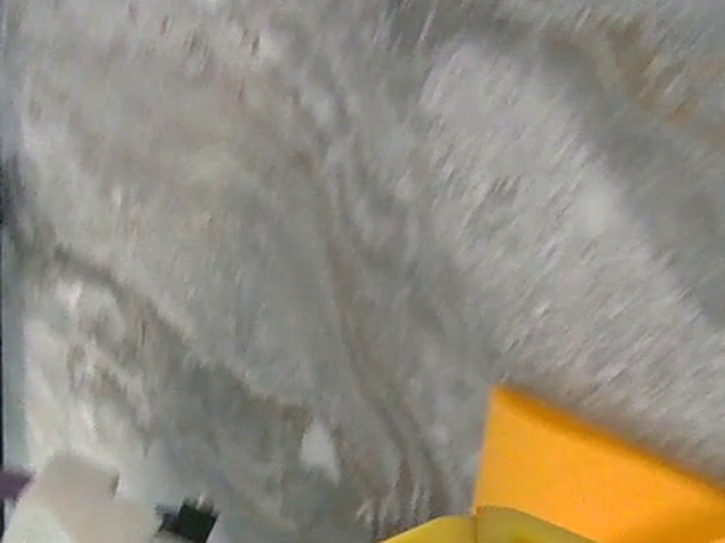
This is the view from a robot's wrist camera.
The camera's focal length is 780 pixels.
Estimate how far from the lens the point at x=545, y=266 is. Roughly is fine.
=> ~174 mm.
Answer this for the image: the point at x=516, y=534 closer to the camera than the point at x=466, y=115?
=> Yes.
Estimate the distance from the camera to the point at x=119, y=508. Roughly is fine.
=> ~176 mm.
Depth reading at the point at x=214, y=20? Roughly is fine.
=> ~293 mm.
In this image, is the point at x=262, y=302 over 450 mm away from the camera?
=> No.
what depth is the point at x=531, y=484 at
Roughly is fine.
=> ~177 mm.
